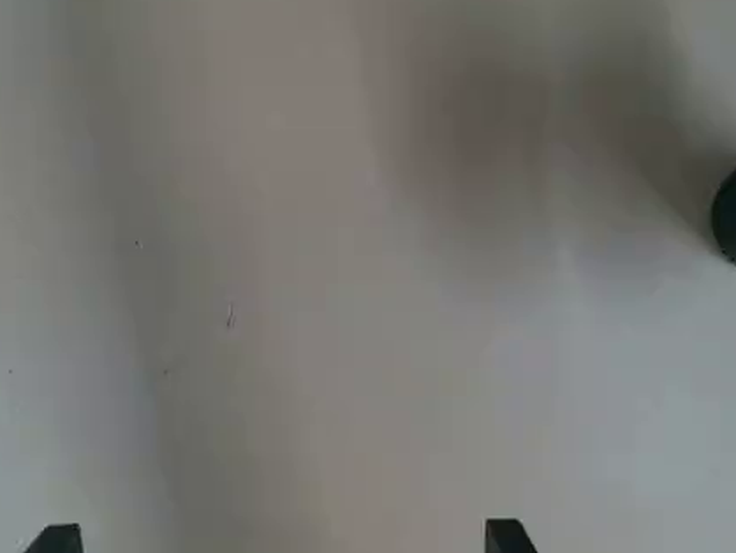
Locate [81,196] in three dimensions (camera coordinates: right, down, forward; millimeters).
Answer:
(-237, -66, 551)

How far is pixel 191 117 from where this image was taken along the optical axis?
0.553 meters

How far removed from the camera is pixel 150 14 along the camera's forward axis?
544 millimetres

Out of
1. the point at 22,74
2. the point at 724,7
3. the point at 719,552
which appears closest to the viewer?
the point at 22,74

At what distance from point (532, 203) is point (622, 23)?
16.2 centimetres

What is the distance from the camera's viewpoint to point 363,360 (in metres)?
0.579

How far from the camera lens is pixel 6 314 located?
21.83 inches

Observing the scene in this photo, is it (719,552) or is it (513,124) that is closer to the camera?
(513,124)

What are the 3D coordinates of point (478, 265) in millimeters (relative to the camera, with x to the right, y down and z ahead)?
(92, -9, 580)

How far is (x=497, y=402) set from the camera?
1.937 feet

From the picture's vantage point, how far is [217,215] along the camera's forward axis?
1.840 feet

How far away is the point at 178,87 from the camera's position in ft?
1.804

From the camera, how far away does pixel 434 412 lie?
0.587m

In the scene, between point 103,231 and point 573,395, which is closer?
point 103,231

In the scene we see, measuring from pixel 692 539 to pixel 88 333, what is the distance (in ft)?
1.824

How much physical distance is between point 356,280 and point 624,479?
0.959 ft

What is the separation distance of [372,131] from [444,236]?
10.6 centimetres

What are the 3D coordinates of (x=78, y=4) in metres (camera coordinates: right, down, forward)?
(-0.234, -0.220, 0.539)

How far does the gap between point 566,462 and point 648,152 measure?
27.2cm

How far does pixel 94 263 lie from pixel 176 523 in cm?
23.6

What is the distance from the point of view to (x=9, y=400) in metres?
0.560

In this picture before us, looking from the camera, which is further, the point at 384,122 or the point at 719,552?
the point at 719,552

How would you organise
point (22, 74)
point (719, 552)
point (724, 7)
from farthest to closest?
point (719, 552) > point (724, 7) > point (22, 74)
